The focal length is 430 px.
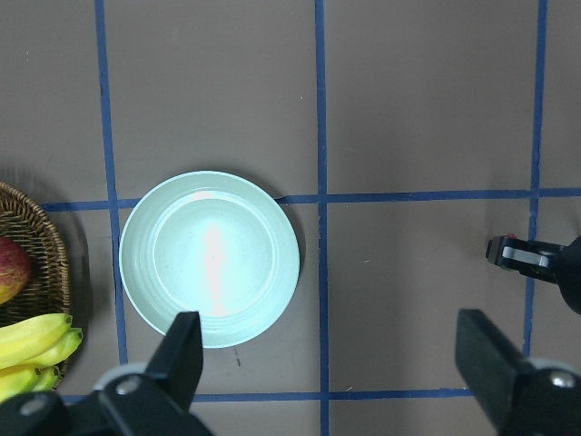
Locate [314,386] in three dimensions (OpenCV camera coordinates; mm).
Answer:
(20, 204, 509)

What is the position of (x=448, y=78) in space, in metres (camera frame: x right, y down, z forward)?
(0.166, -0.152, 0.468)

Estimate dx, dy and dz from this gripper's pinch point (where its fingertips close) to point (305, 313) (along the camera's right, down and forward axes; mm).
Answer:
(-3, 76, 340)

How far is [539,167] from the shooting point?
478 mm

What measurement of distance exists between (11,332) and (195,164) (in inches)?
9.65

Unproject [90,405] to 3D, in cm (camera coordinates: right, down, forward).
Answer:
(-4.9, 4.4, 9.9)

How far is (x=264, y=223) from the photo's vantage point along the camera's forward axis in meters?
0.48

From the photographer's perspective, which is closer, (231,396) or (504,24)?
(504,24)

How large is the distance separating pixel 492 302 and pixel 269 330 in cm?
26.4

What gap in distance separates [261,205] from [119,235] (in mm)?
171

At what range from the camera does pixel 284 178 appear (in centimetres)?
48.2

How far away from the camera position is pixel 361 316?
49.9 centimetres

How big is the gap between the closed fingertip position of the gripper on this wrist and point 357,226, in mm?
334

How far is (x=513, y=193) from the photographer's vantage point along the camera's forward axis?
48.1cm

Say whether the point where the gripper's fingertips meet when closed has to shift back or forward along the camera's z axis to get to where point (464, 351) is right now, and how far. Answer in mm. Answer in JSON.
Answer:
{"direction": "back", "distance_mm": 21}

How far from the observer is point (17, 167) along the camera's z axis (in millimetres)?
482

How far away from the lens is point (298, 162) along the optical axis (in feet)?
1.57

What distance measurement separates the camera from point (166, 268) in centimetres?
48.8

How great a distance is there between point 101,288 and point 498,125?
1.614 ft

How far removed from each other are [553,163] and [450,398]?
29.9 centimetres

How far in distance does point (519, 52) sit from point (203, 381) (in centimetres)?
52.1

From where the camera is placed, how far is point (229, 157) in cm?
48.0

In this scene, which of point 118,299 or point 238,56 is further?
point 118,299

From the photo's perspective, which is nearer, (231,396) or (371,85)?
(371,85)

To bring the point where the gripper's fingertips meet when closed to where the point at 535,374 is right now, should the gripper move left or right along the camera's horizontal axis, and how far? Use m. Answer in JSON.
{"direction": "right", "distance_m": 0.048}
